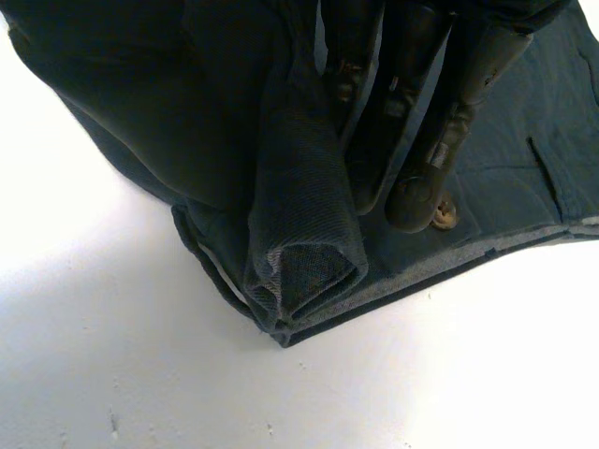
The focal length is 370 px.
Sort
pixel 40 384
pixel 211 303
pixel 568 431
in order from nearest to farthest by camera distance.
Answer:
pixel 40 384
pixel 211 303
pixel 568 431

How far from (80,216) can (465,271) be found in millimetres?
160

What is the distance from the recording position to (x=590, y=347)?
192 mm

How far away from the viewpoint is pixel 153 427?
0.104 metres

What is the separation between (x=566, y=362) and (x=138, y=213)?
20.8 centimetres

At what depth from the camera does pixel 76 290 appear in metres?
0.110

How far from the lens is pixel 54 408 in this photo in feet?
0.320

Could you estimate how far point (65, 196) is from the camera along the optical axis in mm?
119

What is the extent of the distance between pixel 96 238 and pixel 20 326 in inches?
1.23

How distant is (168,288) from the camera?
119mm

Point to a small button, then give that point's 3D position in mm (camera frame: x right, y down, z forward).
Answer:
[444,215], at (69, -3, 171)

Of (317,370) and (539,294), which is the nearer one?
(317,370)

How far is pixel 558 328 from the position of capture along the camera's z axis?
188 mm

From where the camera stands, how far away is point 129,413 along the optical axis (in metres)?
0.103

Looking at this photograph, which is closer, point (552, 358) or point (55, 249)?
point (55, 249)

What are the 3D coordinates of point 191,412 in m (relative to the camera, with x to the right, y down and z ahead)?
(-0.031, 0.057, 0.109)

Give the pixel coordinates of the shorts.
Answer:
(309, 253)

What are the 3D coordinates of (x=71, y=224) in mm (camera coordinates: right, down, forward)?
(-71, 1, 116)
